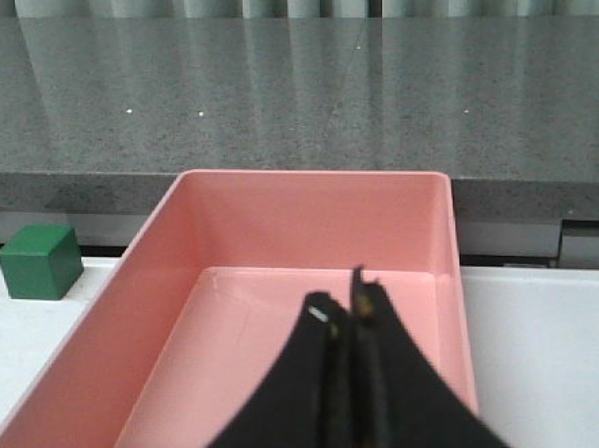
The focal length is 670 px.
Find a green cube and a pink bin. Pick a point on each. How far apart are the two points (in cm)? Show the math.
Green cube: at (42, 264), depth ≈ 58.7 cm
Pink bin: at (186, 328), depth ≈ 55.5 cm
Gap in the image plane ≈ 14.0 cm
Depth gap = 58.7 - 55.5 = 3.2 cm
Distance = √(gap in the image plane² + depth gap²) = √(14.0² + 3.2²) = 14.4 cm
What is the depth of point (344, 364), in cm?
9.5
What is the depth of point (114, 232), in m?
0.653
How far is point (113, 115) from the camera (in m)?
0.759
